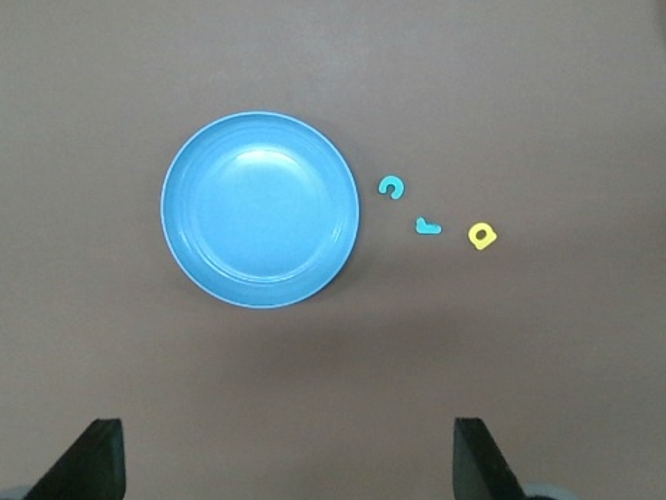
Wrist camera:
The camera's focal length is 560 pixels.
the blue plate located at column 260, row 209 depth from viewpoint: 575mm
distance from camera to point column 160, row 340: 610mm
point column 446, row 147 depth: 563mm
